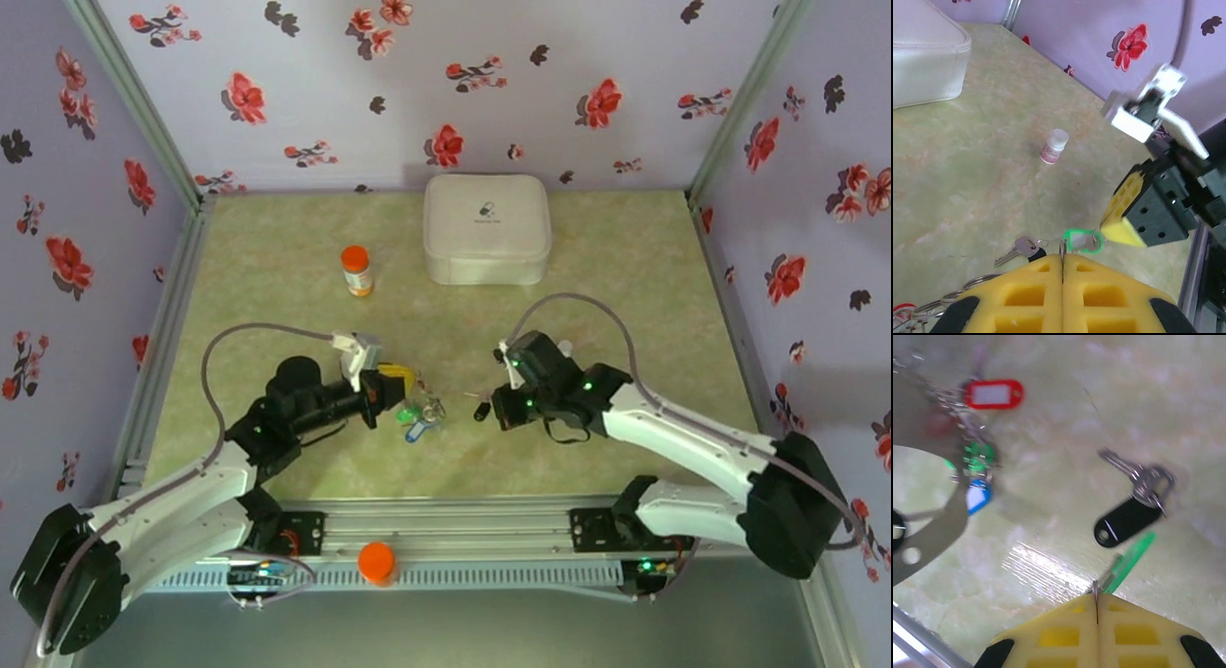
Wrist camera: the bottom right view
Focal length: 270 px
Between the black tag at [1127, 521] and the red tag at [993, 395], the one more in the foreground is the black tag.
